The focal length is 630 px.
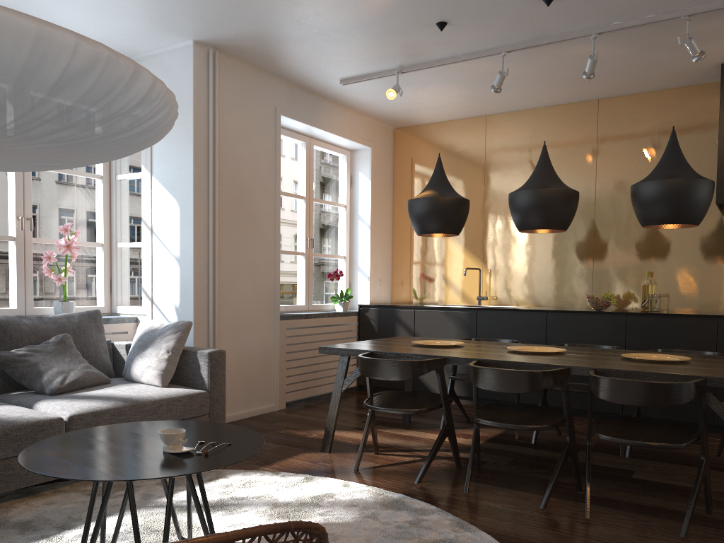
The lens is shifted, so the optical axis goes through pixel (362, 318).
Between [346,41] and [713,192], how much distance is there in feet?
8.52

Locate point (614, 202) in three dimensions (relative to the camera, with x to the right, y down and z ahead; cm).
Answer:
(226, -104, 562)

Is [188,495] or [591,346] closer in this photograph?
[188,495]

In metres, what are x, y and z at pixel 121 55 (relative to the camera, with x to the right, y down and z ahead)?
(-0.61, -0.66, 1.57)

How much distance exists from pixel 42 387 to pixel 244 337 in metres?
1.72

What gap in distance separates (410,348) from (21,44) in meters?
2.87

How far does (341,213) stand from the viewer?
28.4 metres

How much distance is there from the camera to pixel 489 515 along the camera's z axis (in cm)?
293

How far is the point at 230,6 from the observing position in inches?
152

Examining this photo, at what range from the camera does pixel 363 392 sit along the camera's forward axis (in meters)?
6.32

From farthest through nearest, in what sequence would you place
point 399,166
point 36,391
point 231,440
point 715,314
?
point 399,166, point 715,314, point 36,391, point 231,440

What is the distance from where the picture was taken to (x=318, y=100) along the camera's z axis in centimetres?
567

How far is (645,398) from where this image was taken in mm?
2724

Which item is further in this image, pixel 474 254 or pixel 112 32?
pixel 474 254

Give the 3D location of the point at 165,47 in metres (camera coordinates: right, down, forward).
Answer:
(-1.43, -1.98, 4.55)

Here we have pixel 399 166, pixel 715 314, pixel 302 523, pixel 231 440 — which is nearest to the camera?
pixel 302 523

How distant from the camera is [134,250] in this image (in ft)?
160

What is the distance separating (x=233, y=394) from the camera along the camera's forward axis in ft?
16.1

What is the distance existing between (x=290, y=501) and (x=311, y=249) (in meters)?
3.38

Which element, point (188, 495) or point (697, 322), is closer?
point (188, 495)

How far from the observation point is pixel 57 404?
10.8 feet

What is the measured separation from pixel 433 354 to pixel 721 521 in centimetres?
161

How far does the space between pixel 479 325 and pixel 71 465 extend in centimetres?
412
